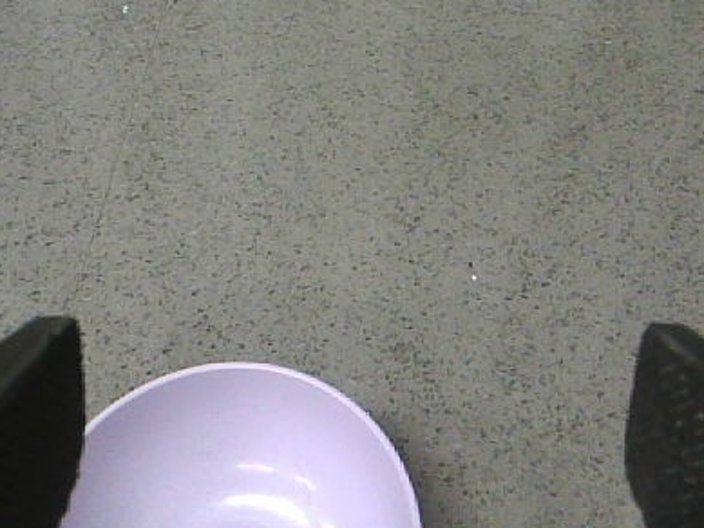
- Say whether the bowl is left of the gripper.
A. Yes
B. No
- A.
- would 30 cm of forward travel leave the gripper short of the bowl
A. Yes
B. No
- B.
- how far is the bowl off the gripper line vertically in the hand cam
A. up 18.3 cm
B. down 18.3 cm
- B.
